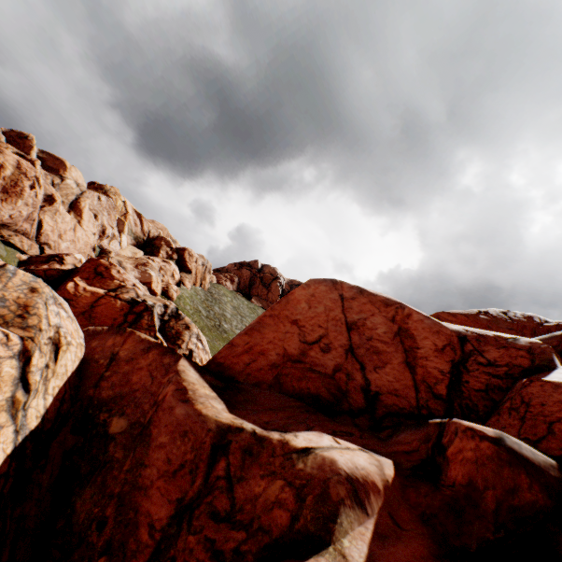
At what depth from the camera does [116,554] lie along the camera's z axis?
906cm

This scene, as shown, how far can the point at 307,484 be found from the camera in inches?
331

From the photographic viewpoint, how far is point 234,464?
32.0 ft

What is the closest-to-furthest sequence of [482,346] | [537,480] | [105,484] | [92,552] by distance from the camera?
[537,480] < [92,552] < [105,484] < [482,346]

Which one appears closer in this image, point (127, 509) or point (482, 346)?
point (127, 509)

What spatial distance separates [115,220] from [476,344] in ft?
123

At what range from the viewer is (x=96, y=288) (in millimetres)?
19915

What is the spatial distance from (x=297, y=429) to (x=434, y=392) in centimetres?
1016

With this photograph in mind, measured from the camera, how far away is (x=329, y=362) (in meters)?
20.2

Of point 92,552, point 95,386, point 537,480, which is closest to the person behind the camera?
point 537,480

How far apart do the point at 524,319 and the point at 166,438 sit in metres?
30.5

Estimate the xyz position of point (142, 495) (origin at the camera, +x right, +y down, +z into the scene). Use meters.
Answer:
(-4.48, 6.93, 9.76)

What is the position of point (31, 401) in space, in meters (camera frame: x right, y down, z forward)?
(-8.97, 4.34, 10.79)

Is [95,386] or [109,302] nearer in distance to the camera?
[95,386]

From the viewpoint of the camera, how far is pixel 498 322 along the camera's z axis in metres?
26.5

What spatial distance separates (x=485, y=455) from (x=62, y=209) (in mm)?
31568

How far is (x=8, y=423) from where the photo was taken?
9.67 metres

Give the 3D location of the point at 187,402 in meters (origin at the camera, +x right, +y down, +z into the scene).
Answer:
(-3.58, 4.65, 11.45)

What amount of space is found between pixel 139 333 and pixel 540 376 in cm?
2065

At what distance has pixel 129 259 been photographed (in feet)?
122

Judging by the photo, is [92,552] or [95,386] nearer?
[92,552]

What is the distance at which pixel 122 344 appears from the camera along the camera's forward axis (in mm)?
15920

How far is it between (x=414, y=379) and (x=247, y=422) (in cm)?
1145
